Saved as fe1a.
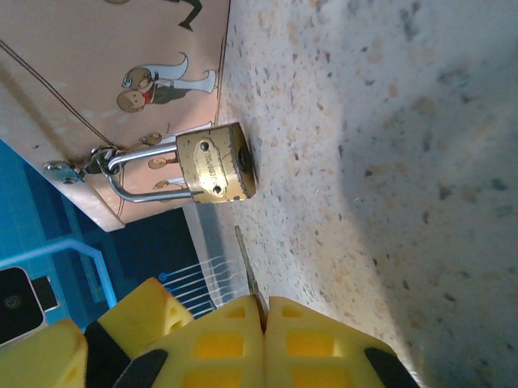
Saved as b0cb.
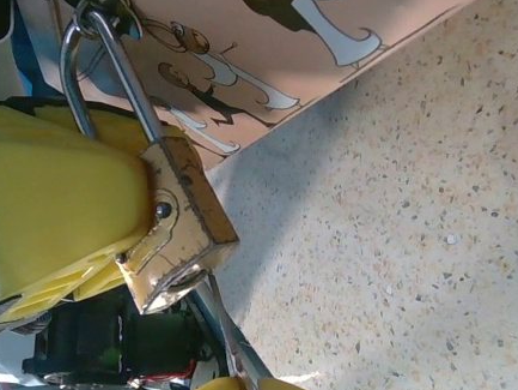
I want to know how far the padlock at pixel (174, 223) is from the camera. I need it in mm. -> 88 millimetres.
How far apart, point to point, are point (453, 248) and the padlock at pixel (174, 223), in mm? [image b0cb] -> 124 millimetres.
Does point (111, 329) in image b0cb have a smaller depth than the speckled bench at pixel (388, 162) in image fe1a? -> No.
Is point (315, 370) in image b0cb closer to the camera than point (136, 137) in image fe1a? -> No.
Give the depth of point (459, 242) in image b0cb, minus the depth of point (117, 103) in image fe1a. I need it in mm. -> 50 millimetres.
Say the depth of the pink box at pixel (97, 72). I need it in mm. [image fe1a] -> 109 millimetres.
